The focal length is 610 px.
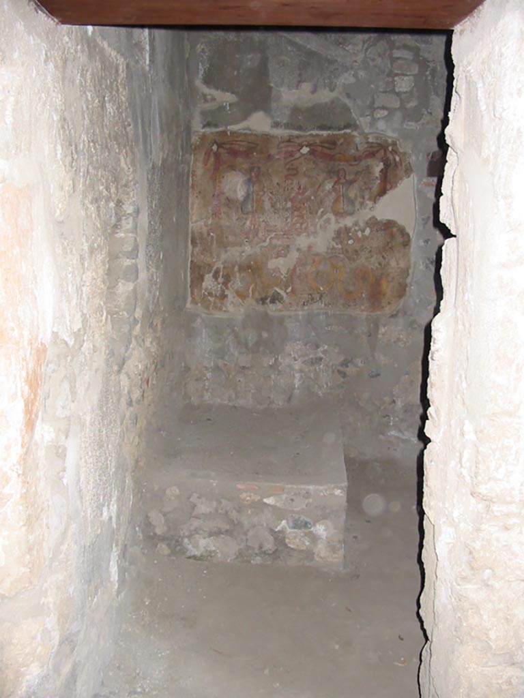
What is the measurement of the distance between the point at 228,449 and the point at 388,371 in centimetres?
140

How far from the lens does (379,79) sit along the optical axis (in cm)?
381

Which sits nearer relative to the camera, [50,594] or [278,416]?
[50,594]

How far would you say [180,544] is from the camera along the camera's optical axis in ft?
9.95

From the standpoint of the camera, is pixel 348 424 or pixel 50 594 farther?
pixel 348 424

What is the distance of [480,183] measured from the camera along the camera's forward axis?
1457 millimetres

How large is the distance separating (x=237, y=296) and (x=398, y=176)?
4.22 ft

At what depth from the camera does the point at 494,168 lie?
1.41 m

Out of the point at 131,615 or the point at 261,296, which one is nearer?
the point at 131,615

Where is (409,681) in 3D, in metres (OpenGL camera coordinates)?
(0.56, -1.27, -2.34)

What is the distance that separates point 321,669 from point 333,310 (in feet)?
7.43

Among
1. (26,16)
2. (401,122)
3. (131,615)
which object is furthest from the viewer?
(401,122)

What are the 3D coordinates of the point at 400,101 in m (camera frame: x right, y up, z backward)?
(0.87, 1.55, -3.83)

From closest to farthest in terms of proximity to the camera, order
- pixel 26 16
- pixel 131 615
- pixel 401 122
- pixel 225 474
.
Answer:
pixel 26 16
pixel 131 615
pixel 225 474
pixel 401 122

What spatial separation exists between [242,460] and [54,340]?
5.61 feet

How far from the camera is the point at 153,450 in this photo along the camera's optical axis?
3.08 meters

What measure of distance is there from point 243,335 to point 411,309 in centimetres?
113

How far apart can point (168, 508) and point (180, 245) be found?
5.25 ft

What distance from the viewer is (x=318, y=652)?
2.48 m

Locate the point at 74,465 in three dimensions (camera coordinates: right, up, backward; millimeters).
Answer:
(-558, -346, -1824)

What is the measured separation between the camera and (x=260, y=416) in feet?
12.6

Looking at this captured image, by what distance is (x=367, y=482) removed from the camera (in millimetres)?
3959

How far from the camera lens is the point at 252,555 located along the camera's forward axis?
3027mm
